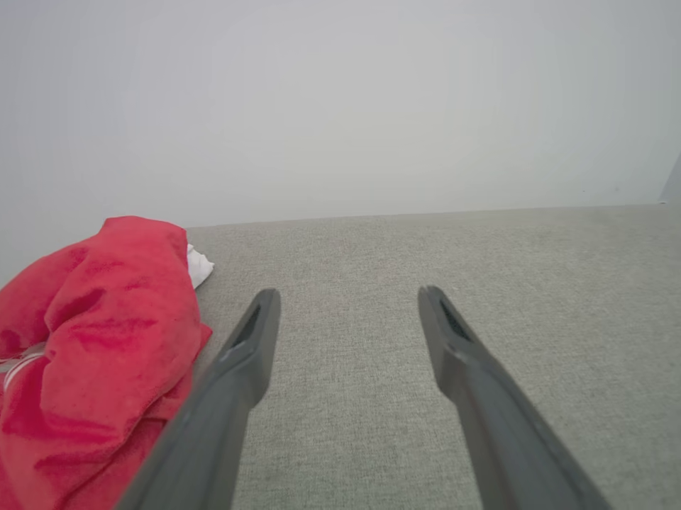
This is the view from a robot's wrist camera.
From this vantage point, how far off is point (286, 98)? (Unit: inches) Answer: around 20.0 inches
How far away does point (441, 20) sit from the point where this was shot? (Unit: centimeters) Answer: around 47.0 centimeters
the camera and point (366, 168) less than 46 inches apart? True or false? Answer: true
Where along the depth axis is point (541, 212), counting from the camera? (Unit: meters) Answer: around 0.421 meters
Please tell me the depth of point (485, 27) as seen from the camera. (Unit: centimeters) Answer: around 47.8 centimeters
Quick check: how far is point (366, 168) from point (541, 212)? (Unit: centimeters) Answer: around 27.4 centimeters
